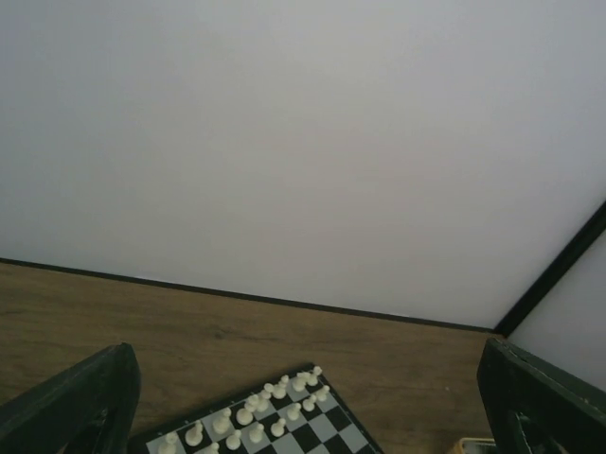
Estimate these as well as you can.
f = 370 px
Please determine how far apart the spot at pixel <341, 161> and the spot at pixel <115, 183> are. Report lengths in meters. about 0.346 m
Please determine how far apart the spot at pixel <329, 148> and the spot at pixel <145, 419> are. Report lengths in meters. about 0.446 m
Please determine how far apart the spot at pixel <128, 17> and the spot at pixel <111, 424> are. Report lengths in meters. about 0.493 m
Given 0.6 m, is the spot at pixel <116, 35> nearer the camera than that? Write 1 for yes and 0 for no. 1
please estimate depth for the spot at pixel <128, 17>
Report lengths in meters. about 0.437 m
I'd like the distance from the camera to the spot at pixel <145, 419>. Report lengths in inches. about 16.9 in
